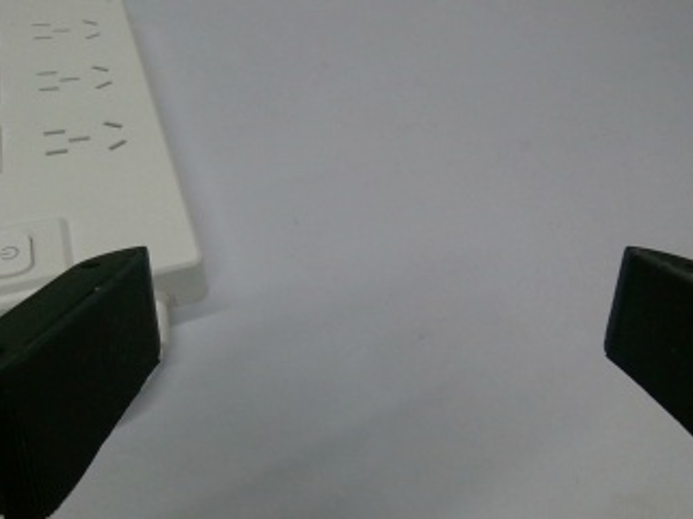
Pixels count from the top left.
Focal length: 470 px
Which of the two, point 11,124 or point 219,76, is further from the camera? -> Of point 11,124 and point 219,76, the one with the larger depth is point 219,76.
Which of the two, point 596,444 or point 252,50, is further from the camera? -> Of point 596,444 and point 252,50, the one with the larger depth is point 252,50.
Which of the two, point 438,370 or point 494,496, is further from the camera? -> Of point 438,370 and point 494,496, the one with the larger depth is point 438,370.
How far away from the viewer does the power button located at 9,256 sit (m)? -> The distance from the camera to the power button located at 9,256 comes out to 0.157 m.
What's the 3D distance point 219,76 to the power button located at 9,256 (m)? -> distance from point 219,76 to the power button located at 9,256 is roughly 0.166 m
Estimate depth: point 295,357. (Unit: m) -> In camera coordinates, point 295,357 has a depth of 0.179 m.
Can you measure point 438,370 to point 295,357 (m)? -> The vector from point 438,370 to point 295,357 has a length of 0.056 m.
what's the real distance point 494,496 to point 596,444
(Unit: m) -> Measured point to point, point 494,496 and point 596,444 are 0.048 m apart.
